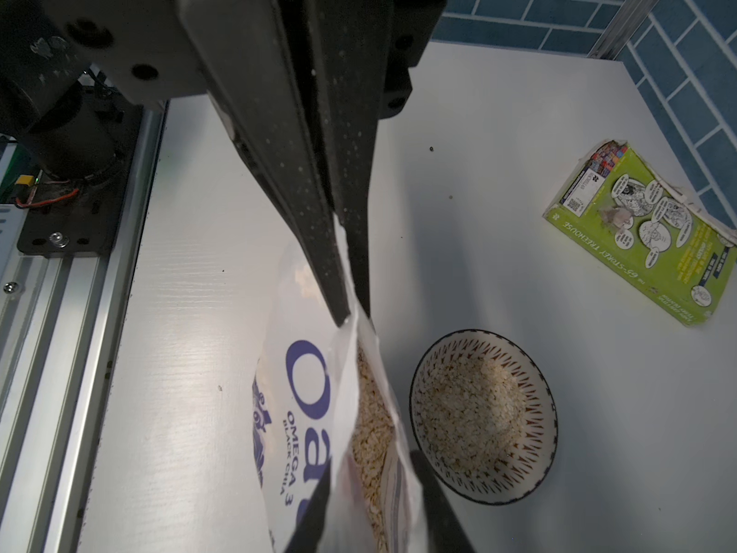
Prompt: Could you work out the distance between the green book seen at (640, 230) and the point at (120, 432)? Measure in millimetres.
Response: About 536 mm, straight-line.

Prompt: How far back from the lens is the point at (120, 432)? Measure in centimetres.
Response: 23.7 cm or so.

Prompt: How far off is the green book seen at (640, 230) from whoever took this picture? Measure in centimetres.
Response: Maybe 35.0 cm.

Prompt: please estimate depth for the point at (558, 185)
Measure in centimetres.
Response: Roughly 41.0 cm from the viewpoint.

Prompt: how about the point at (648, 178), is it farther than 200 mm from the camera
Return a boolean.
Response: true

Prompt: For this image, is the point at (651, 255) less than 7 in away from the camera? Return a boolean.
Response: false

